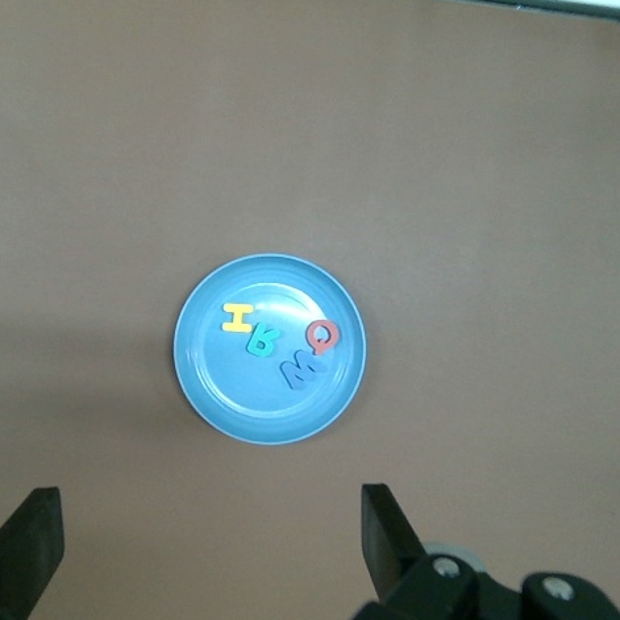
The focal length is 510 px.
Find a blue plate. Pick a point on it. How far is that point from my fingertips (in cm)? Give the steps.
Where the fingertips would meet: at (212, 491), depth ≈ 16.4 cm
Blue plate: at (245, 398), depth ≈ 54.1 cm
Ahead = object depth - fingertip depth = 54.1 - 16.4 = 37.7 cm
Right of the fingertips ≈ 1.0 cm
Down from the fingertips ≈ 3.8 cm
Straight-line distance = sqrt(ahead^2 + right^2 + down^2) = sqrt(37.7^2 + 1.0^2 + 3.8^2) = 37.9 cm
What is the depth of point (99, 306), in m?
0.552
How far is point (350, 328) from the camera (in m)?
0.533
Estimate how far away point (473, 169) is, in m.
0.544
